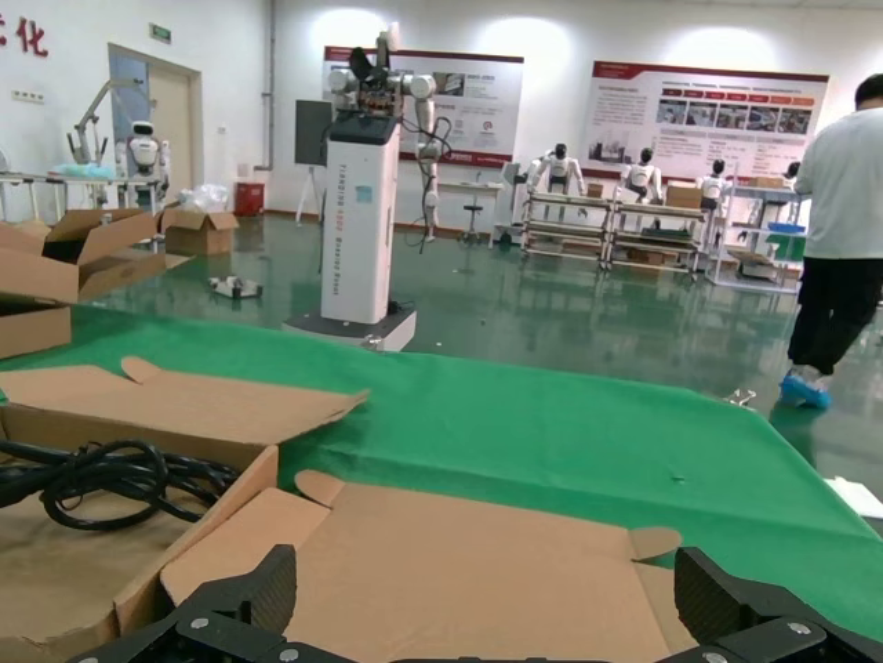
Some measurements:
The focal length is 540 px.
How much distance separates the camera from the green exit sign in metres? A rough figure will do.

Roughly 5.84 meters.

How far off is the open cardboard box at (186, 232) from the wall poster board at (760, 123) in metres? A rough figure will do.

Roughly 6.49 meters.

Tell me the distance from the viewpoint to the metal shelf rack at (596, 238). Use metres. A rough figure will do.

Roughly 6.56 meters.

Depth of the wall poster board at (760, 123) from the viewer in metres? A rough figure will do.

Roughly 6.20 meters.

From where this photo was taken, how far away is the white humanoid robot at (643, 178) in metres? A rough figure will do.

Roughly 6.42 meters.

